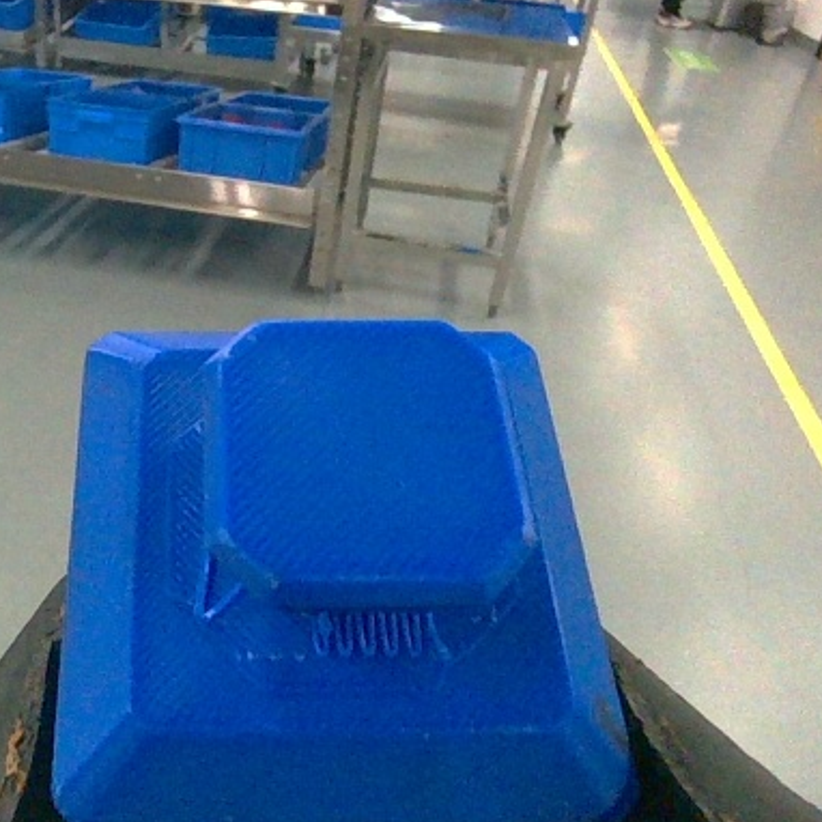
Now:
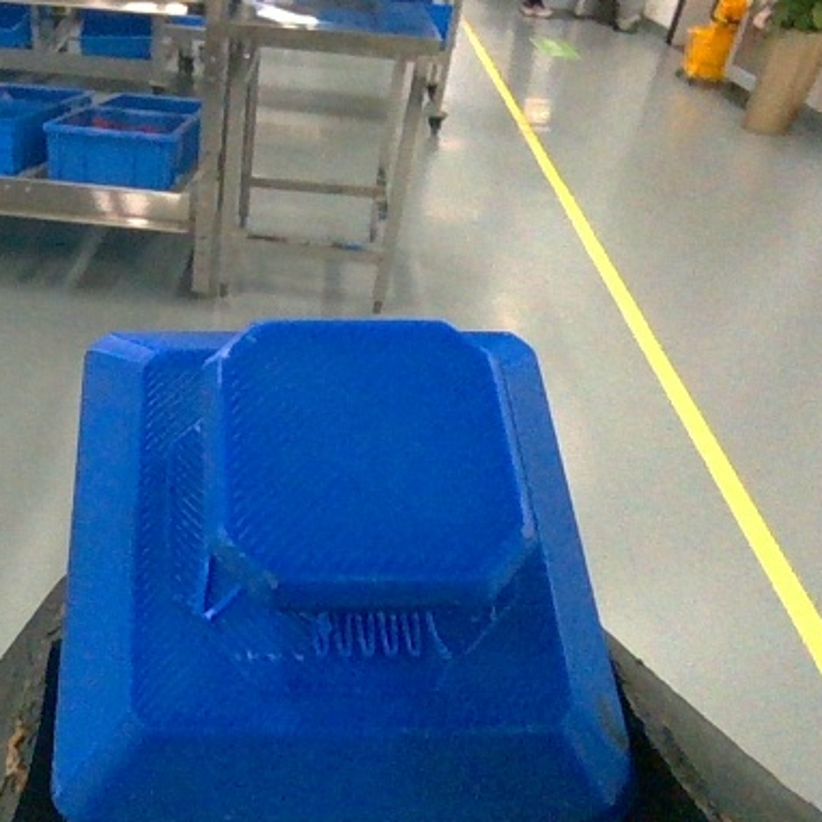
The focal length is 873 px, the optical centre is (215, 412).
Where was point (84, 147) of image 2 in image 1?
[215, 140]
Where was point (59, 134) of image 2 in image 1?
[191, 127]
